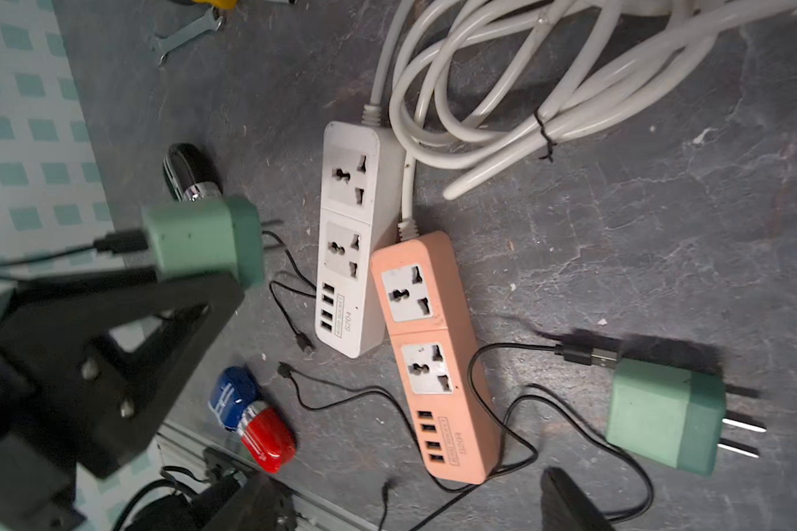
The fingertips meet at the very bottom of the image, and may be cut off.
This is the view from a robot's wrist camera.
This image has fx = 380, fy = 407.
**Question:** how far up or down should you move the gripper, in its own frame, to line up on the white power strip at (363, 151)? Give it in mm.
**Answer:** The up/down move of the end effector in its own frame that lines it up with the white power strip at (363, 151) is 53 millimetres up.

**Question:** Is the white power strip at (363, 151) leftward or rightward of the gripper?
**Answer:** Left for the white power strip at (363, 151).

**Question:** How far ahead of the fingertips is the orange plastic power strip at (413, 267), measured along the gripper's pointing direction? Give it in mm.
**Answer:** The orange plastic power strip at (413, 267) is 165 millimetres ahead.

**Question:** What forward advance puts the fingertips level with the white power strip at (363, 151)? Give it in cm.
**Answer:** Close to 19.7 centimetres.

